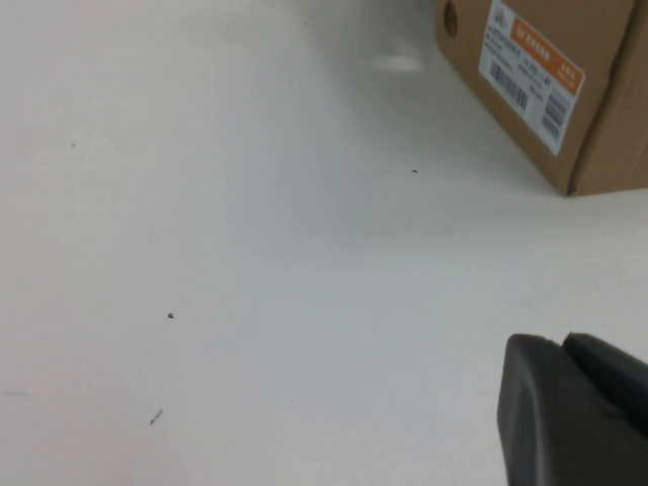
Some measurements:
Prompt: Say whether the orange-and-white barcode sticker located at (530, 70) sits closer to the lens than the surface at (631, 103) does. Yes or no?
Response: no

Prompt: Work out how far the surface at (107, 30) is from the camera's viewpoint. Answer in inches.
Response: 19.8 inches

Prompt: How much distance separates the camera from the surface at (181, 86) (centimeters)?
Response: 43.8 centimeters

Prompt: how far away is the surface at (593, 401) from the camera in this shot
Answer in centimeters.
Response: 8.5 centimeters

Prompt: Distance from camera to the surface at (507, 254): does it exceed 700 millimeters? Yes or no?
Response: no

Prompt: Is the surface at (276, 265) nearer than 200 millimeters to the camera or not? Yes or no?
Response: no

